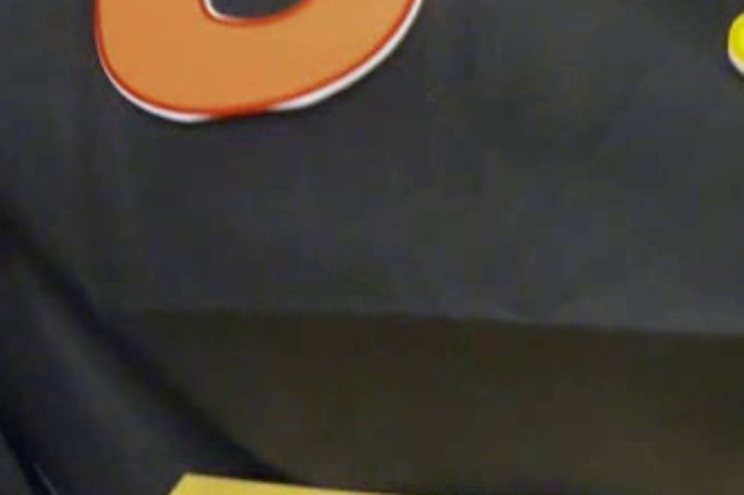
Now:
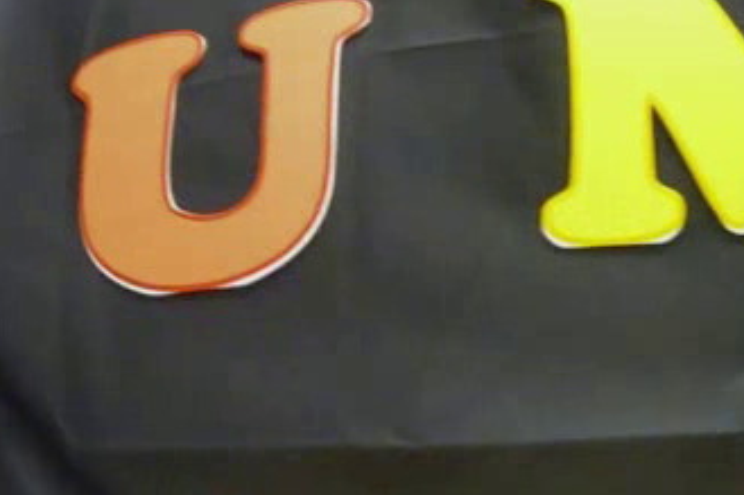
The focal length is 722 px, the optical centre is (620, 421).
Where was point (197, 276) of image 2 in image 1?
[244, 96]
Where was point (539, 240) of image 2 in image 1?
[721, 65]
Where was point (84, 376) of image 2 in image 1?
[112, 228]
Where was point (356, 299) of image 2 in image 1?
[462, 130]
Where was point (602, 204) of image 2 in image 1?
out of view
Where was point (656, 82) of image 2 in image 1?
out of view
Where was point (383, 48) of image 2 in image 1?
out of view
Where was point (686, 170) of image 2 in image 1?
out of view
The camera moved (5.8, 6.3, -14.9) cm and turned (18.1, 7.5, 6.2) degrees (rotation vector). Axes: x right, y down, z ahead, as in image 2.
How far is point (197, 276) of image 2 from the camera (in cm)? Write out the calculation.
Same point in image 1: (244, 96)
Lens distortion: too large to triangulate
Depth ~ 56.7 cm
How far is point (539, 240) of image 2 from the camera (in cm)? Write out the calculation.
Same point in image 1: (721, 65)
Lens distortion: too large to triangulate
Depth ~ 59.4 cm
